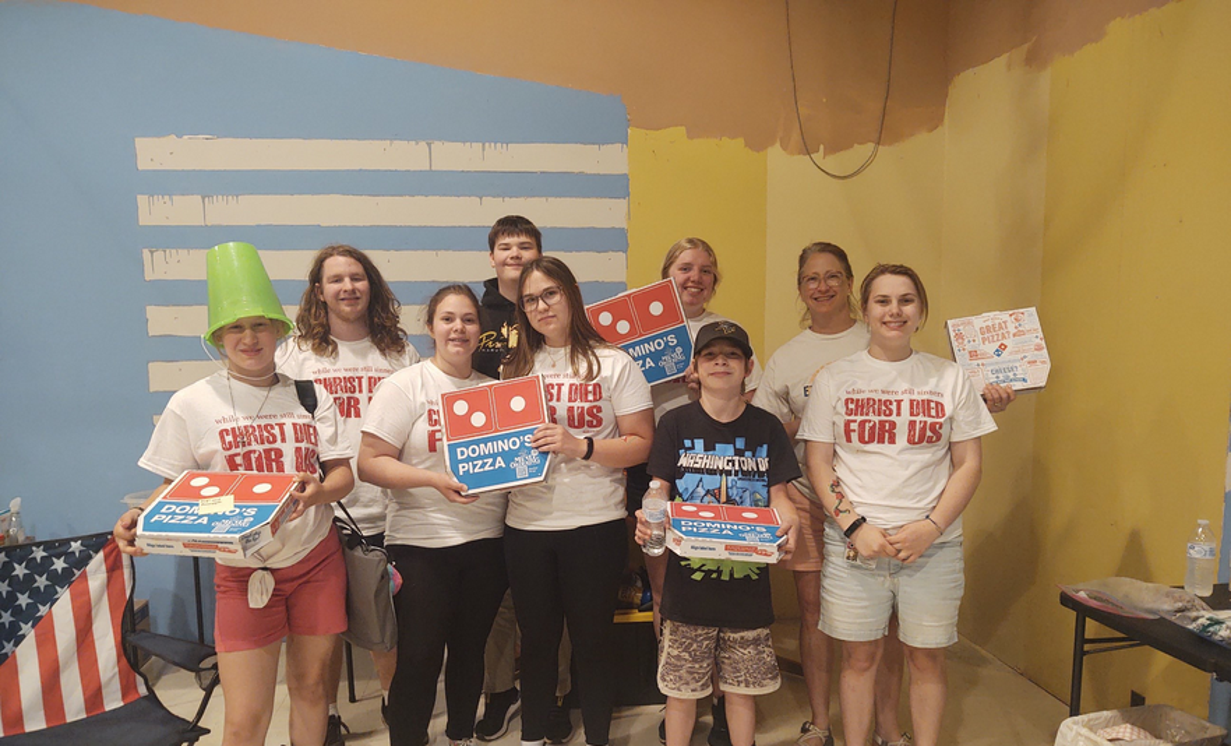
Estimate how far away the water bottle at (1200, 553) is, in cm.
214.8
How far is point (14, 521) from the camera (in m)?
3.041
